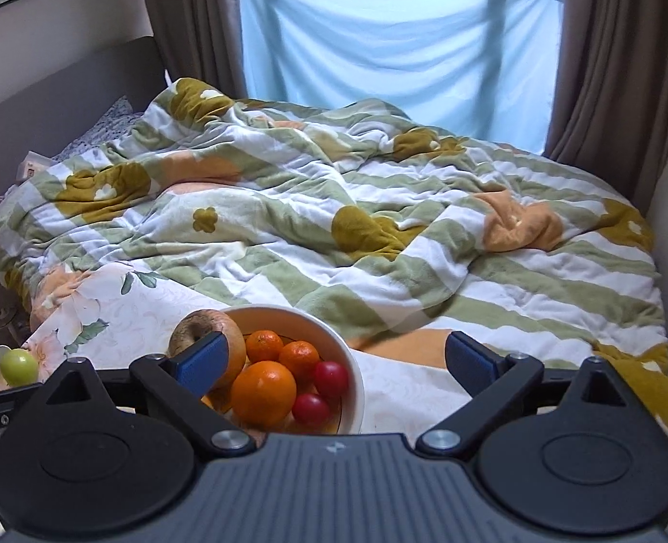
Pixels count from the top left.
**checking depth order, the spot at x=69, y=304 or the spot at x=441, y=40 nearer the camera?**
spot at x=69, y=304

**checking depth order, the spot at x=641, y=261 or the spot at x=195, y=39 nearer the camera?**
spot at x=641, y=261

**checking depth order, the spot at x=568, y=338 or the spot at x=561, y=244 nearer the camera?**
spot at x=568, y=338

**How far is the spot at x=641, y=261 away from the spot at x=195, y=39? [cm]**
171.4

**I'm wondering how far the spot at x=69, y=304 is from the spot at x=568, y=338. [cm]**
75.2

